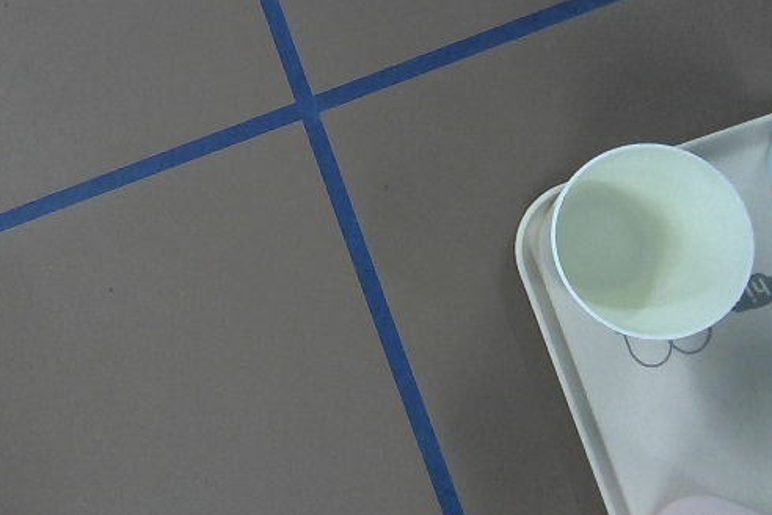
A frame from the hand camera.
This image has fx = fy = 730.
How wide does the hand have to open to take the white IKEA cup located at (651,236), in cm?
Approx. 9.6 cm.
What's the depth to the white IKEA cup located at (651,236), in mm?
Approx. 363 mm.
